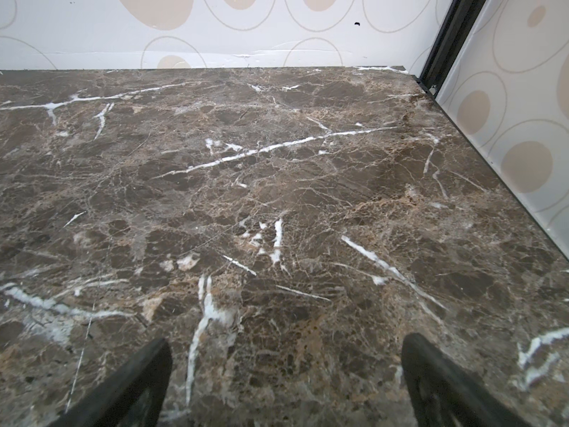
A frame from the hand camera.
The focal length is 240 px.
farthest of the surface at (412, 307) and the surface at (360, 233): surface at (360, 233)
camera-to-surface at (26, 149) distance (centimetres): 25.2
3D dist the surface at (360, 233) to the surface at (412, 307) (centimetres): 6.3
lens-to-surface at (469, 270) distance (centimetres): 18.4
dist the surface at (560, 196) to the surface at (26, 149) (centimetres): 56.3
the surface at (560, 196) depth estimate (centimetres): 24.8
